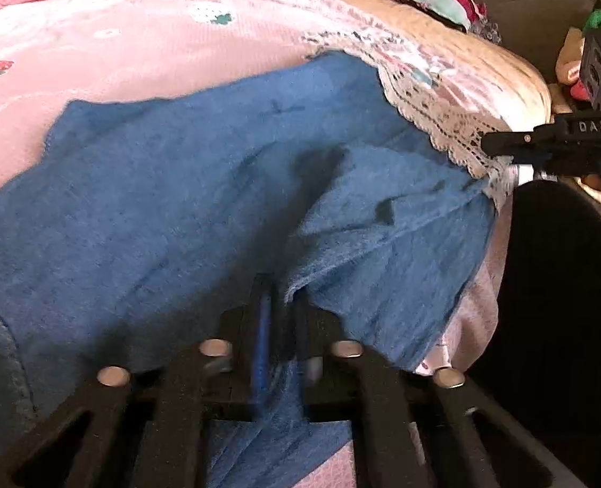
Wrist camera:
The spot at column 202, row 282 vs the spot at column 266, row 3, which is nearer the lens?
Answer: spot at column 202, row 282
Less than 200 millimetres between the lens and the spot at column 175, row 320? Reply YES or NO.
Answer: YES
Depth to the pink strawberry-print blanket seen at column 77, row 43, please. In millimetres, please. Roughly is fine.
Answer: 254
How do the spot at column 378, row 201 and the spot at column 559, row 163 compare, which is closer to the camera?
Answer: spot at column 378, row 201
